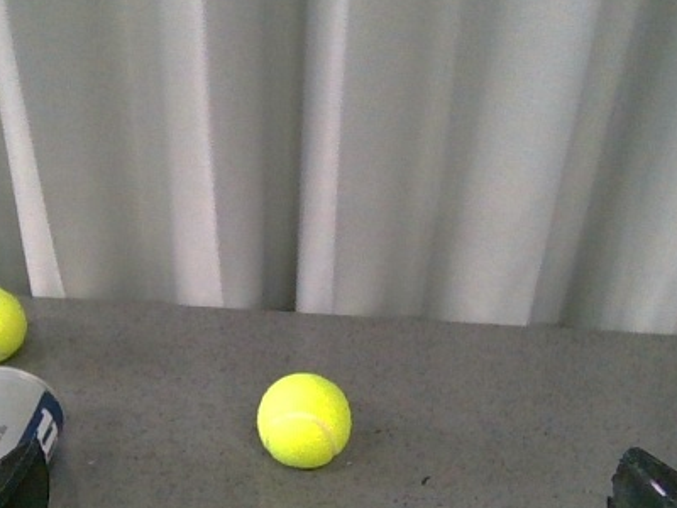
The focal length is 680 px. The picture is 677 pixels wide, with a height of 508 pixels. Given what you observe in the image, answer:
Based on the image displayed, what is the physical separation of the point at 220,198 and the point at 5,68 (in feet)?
0.715

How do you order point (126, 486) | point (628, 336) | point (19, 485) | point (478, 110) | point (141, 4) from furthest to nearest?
point (628, 336), point (478, 110), point (141, 4), point (126, 486), point (19, 485)

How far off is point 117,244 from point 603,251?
0.492 metres

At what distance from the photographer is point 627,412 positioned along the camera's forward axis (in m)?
0.575

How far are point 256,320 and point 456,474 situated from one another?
0.870ft

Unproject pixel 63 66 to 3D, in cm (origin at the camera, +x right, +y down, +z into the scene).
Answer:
(-24.4, -16.6, 58.8)

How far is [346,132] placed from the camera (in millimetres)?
596

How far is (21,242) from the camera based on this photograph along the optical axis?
0.690 m

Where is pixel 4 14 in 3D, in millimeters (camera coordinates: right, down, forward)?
(-276, -199, 545)

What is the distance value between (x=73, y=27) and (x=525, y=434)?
0.509m

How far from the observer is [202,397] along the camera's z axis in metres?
0.553

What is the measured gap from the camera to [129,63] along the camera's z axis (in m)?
0.601

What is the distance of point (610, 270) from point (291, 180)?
330 mm

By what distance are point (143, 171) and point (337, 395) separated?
0.316 meters

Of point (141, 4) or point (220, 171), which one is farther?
point (220, 171)

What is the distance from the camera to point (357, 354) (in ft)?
2.057

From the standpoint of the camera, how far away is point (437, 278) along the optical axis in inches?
27.83

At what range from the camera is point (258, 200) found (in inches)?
25.91

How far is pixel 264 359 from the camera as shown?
0.610m

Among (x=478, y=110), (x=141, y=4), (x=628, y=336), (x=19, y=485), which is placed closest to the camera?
(x=19, y=485)

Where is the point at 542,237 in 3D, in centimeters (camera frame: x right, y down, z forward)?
(18.8, -1.4, 65.5)

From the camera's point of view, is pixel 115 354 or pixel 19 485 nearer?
pixel 19 485

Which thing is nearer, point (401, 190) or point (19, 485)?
point (19, 485)
